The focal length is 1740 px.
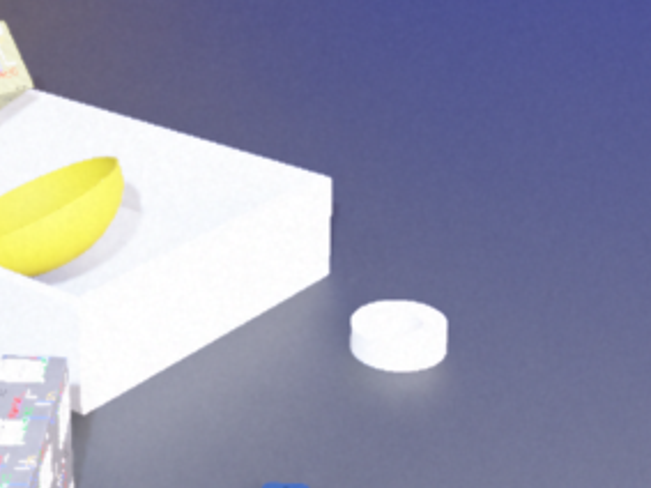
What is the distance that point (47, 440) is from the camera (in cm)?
87.4

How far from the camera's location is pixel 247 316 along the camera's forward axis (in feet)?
3.931

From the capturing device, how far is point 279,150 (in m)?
1.489

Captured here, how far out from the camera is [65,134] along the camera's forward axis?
1.375 m

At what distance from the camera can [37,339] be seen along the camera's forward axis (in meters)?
1.079

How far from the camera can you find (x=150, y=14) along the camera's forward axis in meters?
1.835

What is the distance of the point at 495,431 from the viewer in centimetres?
107.2

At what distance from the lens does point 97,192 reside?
114.1 cm
